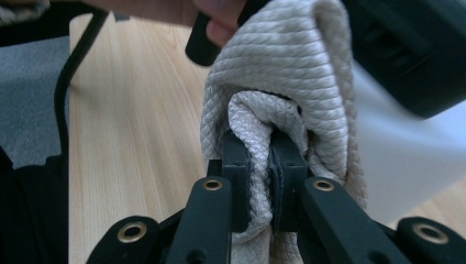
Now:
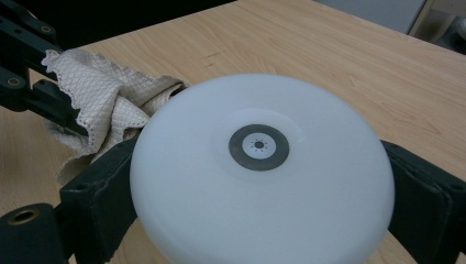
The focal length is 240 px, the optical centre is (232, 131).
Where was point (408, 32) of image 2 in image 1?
out of view
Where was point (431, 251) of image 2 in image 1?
on the gripper
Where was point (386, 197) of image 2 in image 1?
out of view
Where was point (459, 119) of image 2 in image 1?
out of view
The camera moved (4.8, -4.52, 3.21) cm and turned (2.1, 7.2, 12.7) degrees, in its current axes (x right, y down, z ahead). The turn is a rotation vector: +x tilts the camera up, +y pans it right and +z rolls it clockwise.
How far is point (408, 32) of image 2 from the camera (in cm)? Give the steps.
In image 1: out of view, so can't triangulate
Depth ≈ 121.0 cm
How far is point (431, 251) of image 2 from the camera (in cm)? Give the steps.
In image 1: it moves with the camera, so can't triangulate
Depth ≈ 6.2 cm
